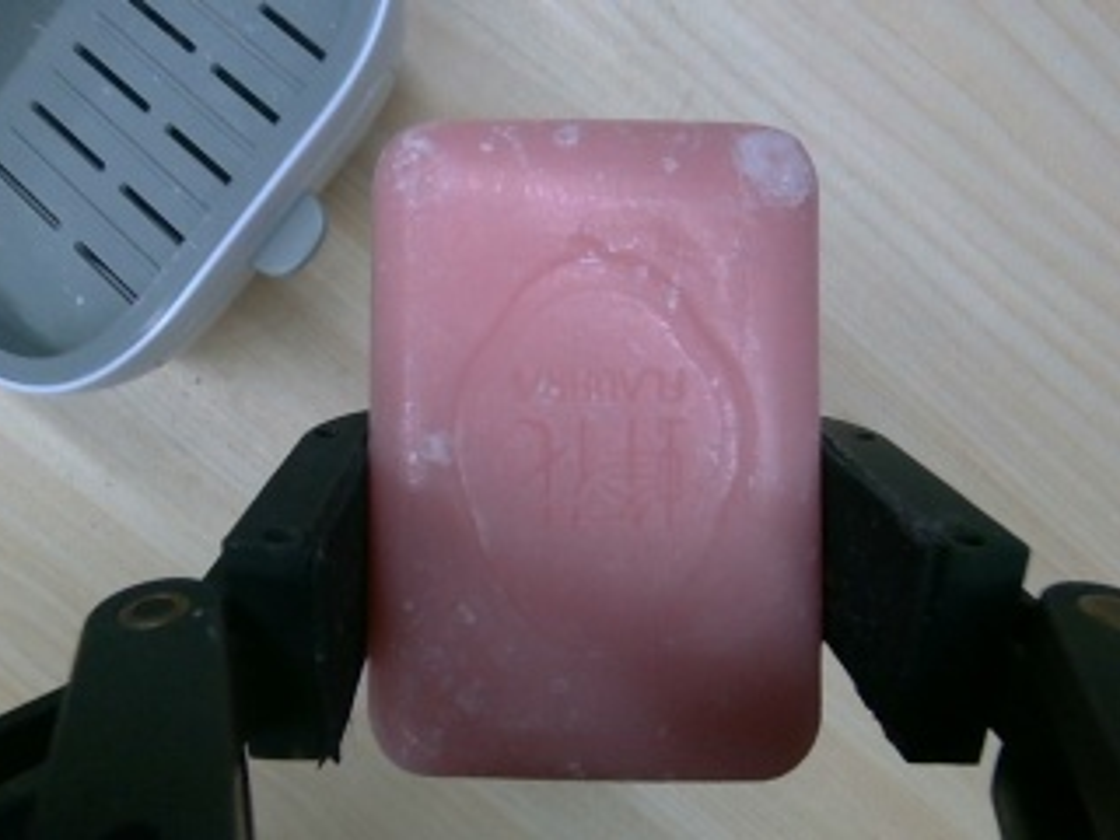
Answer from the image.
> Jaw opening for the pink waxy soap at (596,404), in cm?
5.0 cm
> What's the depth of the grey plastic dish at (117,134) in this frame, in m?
0.167 m
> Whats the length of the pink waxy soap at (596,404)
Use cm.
7.2 cm
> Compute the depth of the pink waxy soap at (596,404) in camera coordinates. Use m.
0.083 m
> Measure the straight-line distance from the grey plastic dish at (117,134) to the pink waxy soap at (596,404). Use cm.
14.3 cm
